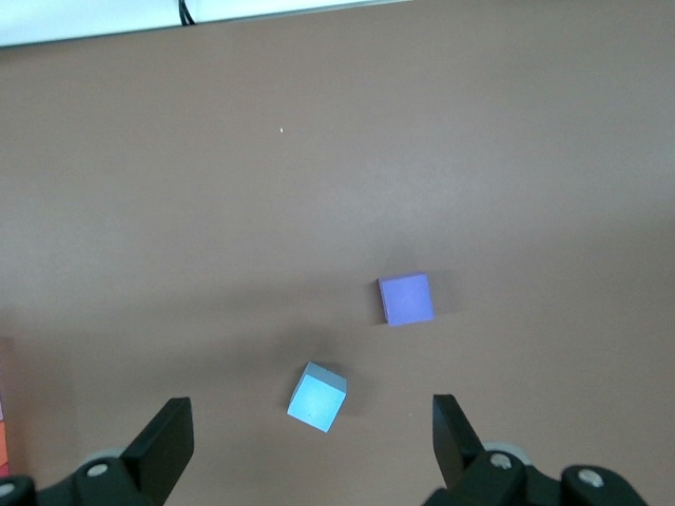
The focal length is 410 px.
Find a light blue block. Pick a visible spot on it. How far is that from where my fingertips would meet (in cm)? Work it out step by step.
Where the fingertips would meet: pixel (313, 403), depth ≈ 16.4 cm
Light blue block: pixel (320, 394), depth ≈ 53.9 cm
Forward = object depth - fingertip depth = 53.9 - 16.4 = 37.5 cm
Right of the fingertips ≈ -1.6 cm
Down from the fingertips ≈ 12.6 cm
Straight-line distance = √(forward² + right² + down²) = √(37.5² + (-1.6)² + 12.6²) = 39.6 cm
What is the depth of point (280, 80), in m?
0.581
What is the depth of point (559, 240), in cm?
58.7
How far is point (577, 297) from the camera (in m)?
0.590
